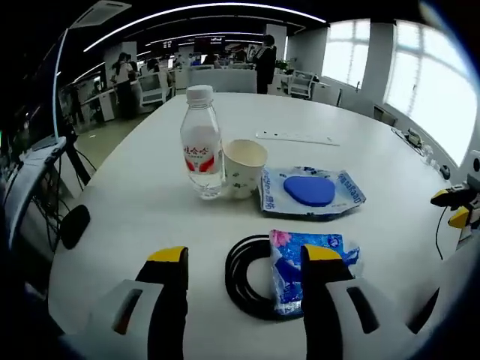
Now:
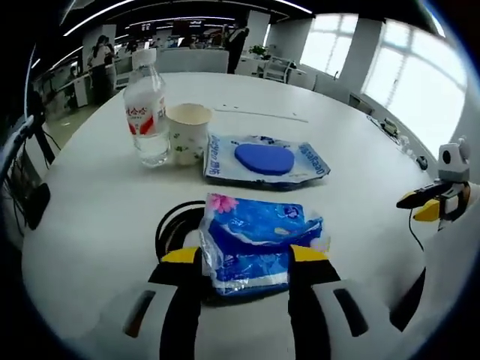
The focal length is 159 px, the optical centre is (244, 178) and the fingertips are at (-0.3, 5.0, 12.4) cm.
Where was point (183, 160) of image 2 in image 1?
[239, 195]
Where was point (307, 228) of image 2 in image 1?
[347, 257]
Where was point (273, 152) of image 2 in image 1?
[316, 183]
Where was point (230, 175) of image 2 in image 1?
[284, 209]
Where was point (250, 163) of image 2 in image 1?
[300, 196]
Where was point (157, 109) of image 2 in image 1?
[217, 149]
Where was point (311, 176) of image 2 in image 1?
[350, 206]
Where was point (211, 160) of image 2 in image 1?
[266, 194]
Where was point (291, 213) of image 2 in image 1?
[333, 243]
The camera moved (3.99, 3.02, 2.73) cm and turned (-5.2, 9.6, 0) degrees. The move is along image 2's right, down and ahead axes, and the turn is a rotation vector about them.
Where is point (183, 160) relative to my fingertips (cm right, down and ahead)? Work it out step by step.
Same point in image 1: (239, 195)
Lens distortion: too large to triangulate
Estimated depth ≈ 22.1 cm
Right of the camera ≈ -9.0 cm
Down from the camera ≈ -2.6 cm
Offset = (right, down, depth) - fingertips = (-9.0, -2.6, 22.1) - (-0.3, 5.0, 12.4) = (-8.7, -7.6, 9.7) cm
Between the fingers? no
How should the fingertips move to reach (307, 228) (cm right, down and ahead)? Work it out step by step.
Same point in image 1: (347, 257)
Lens distortion: too large to triangulate
Estimated depth ≈ 16.0 cm
Right of the camera ≈ 7.0 cm
Down from the camera ≈ 5.5 cm
Offset = (right, down, depth) - fingertips = (7.0, 5.5, 16.0) - (-0.3, 5.0, 12.4) = (7.3, 0.5, 3.6) cm
Between the fingers? no
